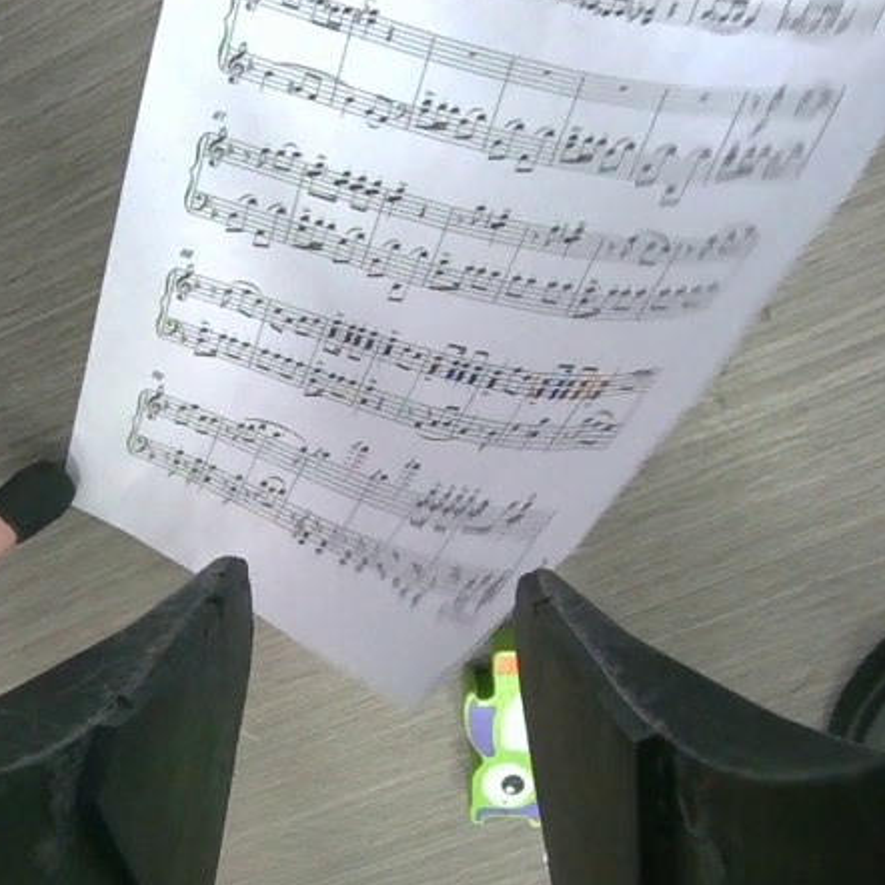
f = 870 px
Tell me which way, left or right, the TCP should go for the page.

right

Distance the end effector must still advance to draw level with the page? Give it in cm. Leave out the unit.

15.2

